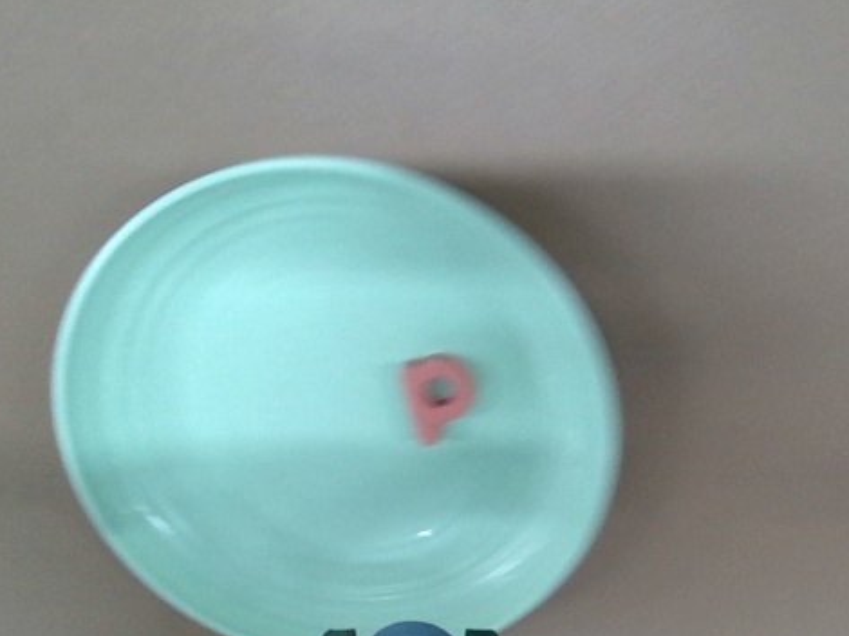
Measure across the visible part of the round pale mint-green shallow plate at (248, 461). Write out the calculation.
Actual size ≈ 19.3 cm
Opposite edges: (58, 439), (609, 363)
Apparent size = √((609 − 58)² + (439 − 363)²) = 556 px
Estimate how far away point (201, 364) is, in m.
0.26
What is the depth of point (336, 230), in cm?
23.4
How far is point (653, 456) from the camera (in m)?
0.27
